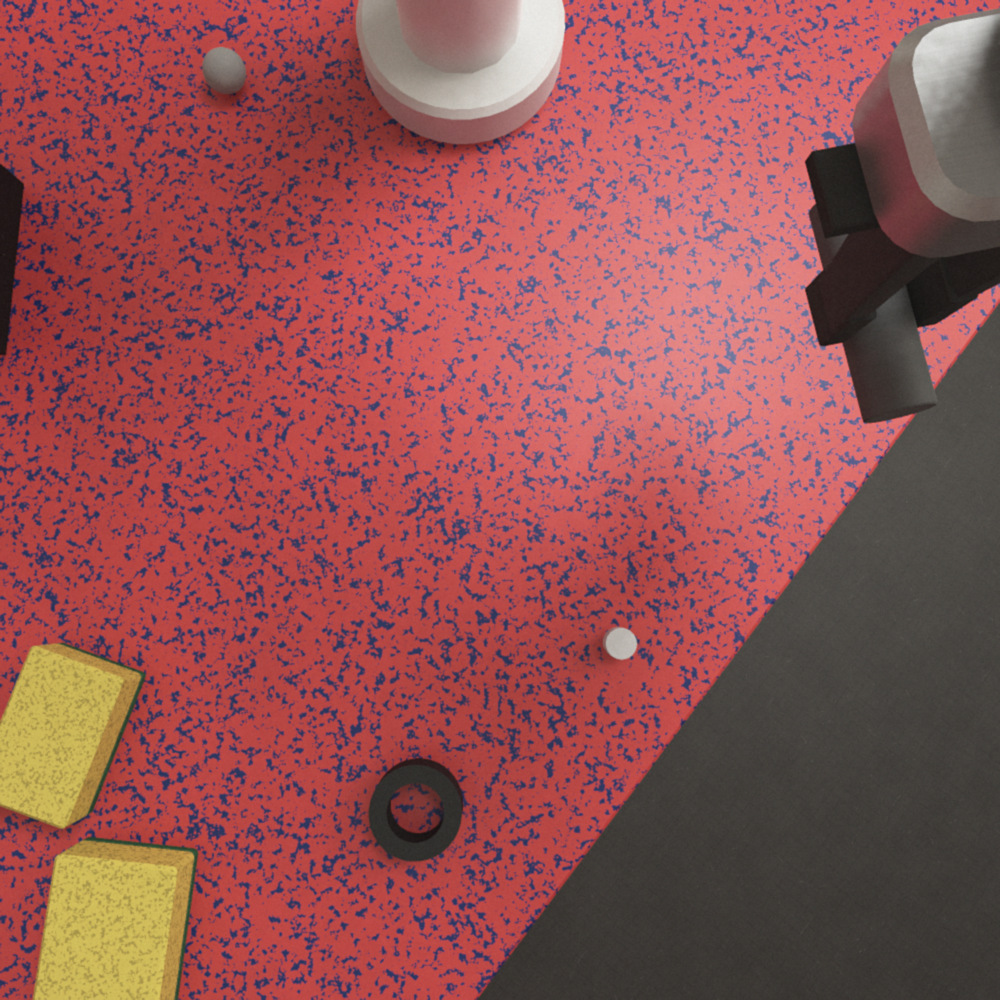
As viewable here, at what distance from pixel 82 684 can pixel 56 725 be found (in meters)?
0.025

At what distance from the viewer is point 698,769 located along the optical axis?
115.6 centimetres

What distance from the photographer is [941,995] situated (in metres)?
1.126

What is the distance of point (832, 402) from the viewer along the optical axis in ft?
1.657

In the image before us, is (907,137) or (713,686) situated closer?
(907,137)

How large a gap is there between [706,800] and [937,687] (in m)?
0.366

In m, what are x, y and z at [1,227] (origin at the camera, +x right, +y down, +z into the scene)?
(-0.298, -0.163, 0.494)

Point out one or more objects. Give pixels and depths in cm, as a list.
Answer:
- ball (224,70): 50.2 cm
- sponge (63,731): 45.0 cm

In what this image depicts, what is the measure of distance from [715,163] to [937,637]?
0.914 meters

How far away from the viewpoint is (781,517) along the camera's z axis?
1.632ft

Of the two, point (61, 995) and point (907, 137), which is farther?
point (61, 995)

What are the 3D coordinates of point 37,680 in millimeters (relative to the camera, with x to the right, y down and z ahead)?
(-253, 99, 453)

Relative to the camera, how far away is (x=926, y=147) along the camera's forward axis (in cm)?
17.9

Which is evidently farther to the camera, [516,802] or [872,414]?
[516,802]

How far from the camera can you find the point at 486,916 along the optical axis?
0.472 m

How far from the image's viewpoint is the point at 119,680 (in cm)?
45.4

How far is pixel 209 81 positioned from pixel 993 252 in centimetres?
45.0

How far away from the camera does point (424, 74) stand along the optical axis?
49.0 centimetres
